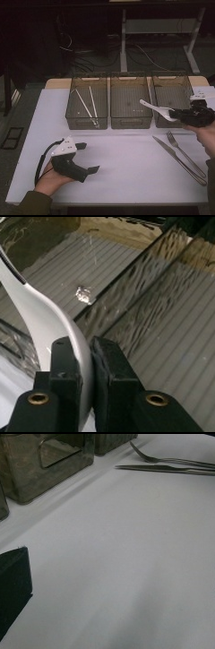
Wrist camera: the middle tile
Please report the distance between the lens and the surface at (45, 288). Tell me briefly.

About 32.2 centimetres from the camera.

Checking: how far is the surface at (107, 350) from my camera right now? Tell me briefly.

9.2 centimetres or so.

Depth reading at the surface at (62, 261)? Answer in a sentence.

The camera is 36.0 centimetres from the surface at (62, 261).

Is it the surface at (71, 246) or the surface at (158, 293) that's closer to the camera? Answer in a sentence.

The surface at (158, 293) is nearer the lens.

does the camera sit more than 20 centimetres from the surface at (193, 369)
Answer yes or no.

Yes.

